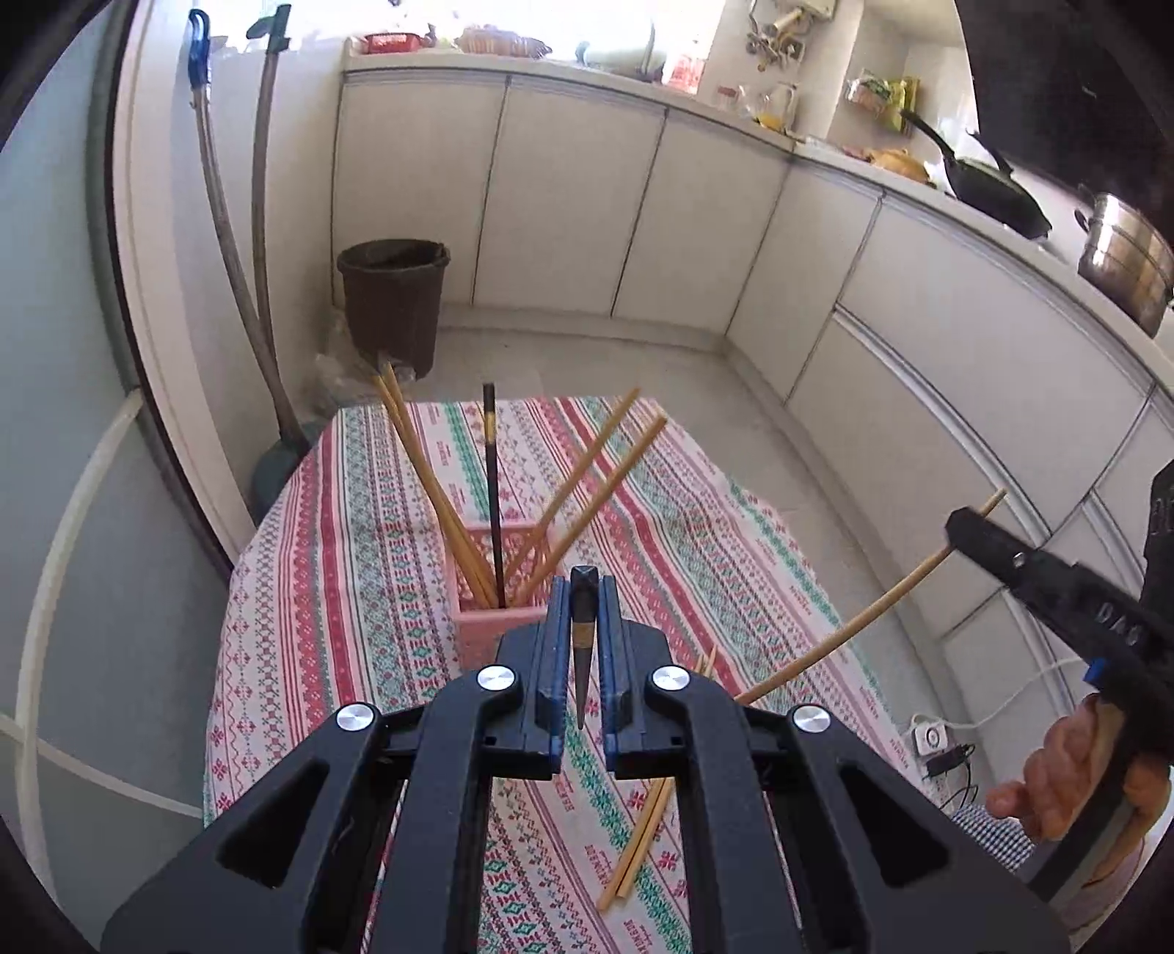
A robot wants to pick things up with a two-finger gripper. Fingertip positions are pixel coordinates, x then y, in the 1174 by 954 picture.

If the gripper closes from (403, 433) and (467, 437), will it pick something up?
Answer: No

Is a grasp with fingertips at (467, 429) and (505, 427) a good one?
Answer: Yes

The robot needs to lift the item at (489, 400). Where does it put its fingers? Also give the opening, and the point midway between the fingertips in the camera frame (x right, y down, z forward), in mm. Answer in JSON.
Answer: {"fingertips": [[467, 454], [510, 453]], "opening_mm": 29, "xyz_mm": [-65, -18, 298]}

